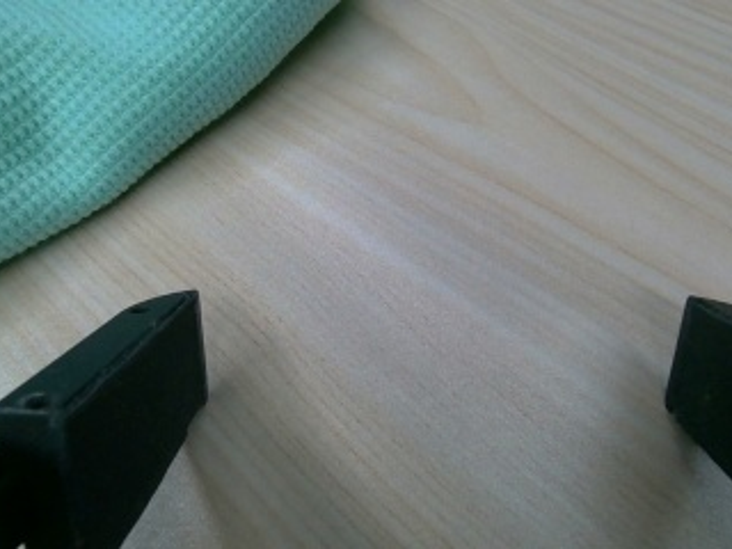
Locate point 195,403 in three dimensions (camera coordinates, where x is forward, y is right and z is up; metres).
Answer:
(0.087, -0.029, -0.022)

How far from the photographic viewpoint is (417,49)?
0.144m

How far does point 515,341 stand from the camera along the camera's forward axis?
102mm

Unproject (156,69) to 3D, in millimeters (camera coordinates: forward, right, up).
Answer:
(115, -48, 47)

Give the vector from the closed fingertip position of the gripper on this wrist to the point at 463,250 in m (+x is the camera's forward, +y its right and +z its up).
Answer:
(0.001, 0.009, 0.012)

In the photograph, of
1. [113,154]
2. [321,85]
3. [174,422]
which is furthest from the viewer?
[321,85]

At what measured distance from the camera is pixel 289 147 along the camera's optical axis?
0.128 metres

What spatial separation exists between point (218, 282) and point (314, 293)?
0.022 m

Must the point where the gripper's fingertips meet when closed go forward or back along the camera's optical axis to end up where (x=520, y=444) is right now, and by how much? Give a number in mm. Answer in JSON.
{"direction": "back", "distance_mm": 19}

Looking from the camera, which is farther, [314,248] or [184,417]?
[314,248]

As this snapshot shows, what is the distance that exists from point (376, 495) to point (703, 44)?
15.4 cm

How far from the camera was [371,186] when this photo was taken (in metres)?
0.122

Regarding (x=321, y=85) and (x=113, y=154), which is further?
(x=321, y=85)

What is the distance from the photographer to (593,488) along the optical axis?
0.290 ft

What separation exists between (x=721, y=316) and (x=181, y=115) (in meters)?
0.118

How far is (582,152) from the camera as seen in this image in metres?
0.124

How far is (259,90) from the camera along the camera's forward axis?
0.455 ft

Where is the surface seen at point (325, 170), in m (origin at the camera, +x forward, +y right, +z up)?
(0.125, -0.010, 0.026)

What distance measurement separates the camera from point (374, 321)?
0.346ft

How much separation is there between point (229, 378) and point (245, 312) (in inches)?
0.57

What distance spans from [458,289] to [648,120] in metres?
0.073

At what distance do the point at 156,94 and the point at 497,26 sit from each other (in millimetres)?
99

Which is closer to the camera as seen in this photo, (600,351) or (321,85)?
(600,351)

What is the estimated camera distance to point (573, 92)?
0.134 meters

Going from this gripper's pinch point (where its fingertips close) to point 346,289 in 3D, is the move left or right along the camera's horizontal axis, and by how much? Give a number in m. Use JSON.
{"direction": "left", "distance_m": 0.018}

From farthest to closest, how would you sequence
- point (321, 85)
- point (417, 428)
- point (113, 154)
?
point (321, 85)
point (113, 154)
point (417, 428)

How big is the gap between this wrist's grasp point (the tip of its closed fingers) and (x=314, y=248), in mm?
28
